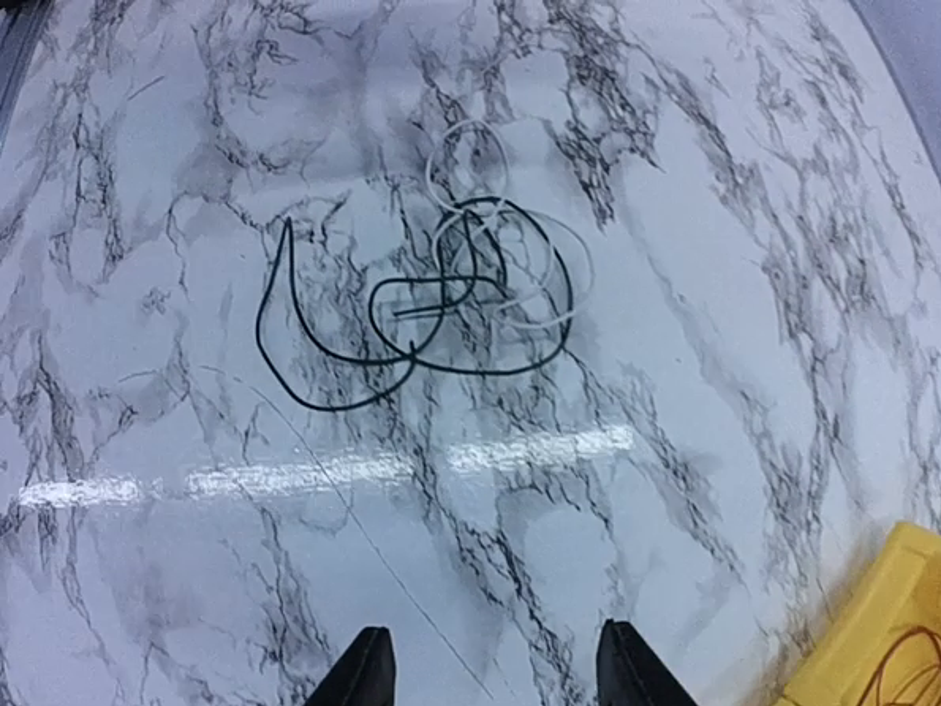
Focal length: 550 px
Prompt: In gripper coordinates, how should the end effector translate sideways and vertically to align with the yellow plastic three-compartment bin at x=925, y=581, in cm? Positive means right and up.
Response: (26.1, -13.0)

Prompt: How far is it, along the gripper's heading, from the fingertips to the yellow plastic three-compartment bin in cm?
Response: 10.0

